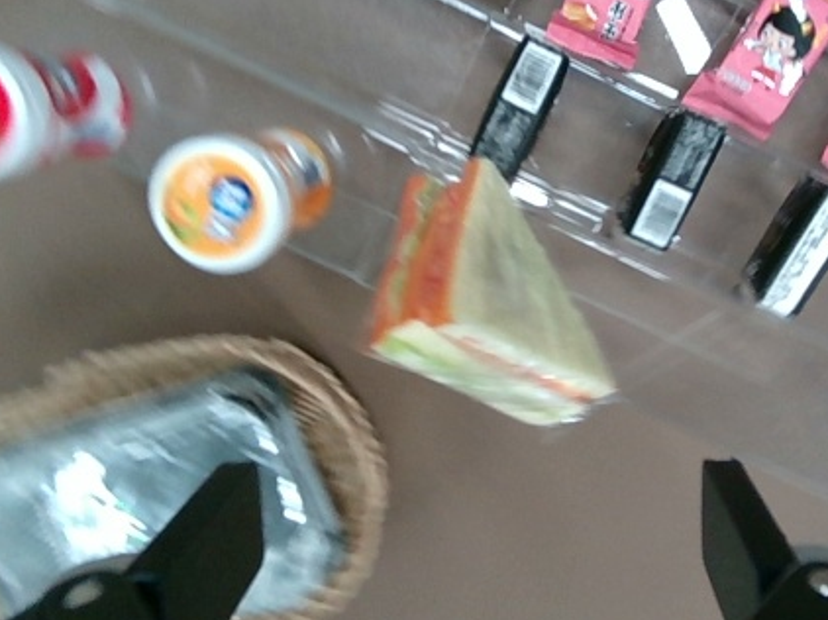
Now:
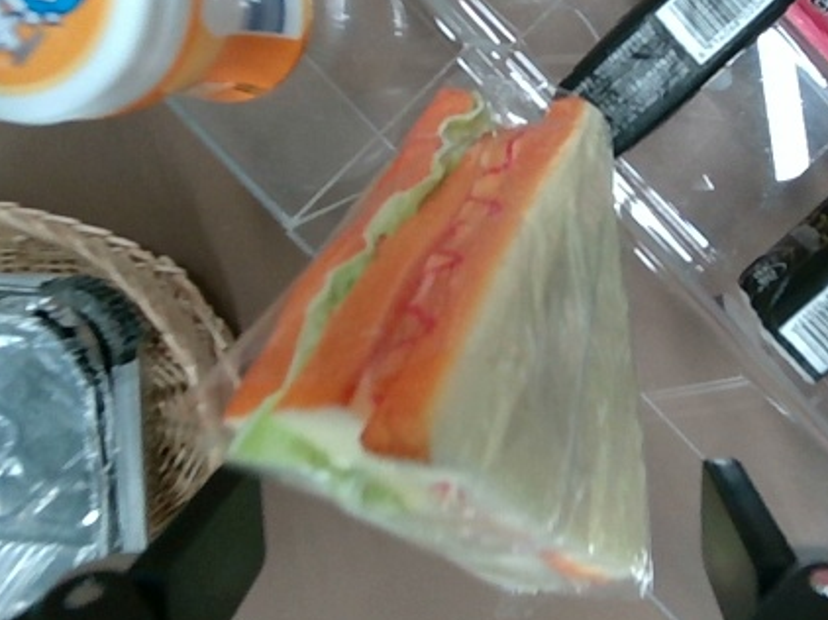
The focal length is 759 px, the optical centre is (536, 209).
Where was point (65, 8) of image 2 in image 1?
[245, 214]
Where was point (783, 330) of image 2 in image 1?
[634, 232]
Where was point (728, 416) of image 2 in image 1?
[671, 303]
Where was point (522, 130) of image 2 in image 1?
[453, 184]
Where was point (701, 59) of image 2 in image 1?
[534, 111]
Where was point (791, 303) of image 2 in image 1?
[633, 216]
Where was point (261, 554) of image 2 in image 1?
on the gripper
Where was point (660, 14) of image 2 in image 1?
[504, 96]
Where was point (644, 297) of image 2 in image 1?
[586, 248]
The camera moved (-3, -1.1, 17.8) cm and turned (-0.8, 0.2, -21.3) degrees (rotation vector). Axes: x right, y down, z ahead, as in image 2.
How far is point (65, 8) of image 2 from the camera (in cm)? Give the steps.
Match in image 1: (245, 214)
Lens distortion: small
With the camera's turn undone = (245, 214) rotated by (0.8, -0.2, 21.3) degrees = (262, 97)
Shift in x = 262 - 65 = 197 px
Pixels from centre = 262 - 536 = -274 px
Depth = (focal length * move right - pixels from centre * move ahead) / shift = (759 * (-3) - (-274) * 17.8) / 197 = (-2277 - (-4877.2)) / 197 = 2600.2 / 197 = 13.2 cm
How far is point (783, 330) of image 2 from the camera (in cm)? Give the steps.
Match in image 1: (634, 232)
Lens distortion: small
With the camera's turn undone = (634, 232) rotated by (0.8, -0.2, 21.3) degrees = (618, 255)
Shift in x = 618 - 783 = -165 px
Pixels from centre = 618 - 536 = 82 px
Depth = (focal length * move right - pixels from centre * move ahead) / shift = (759 * (-3) - 82 * 17.8) / (-165) = (-2277 - 1459.6) / (-165) = -3736.6 / (-165) = 22.6 cm
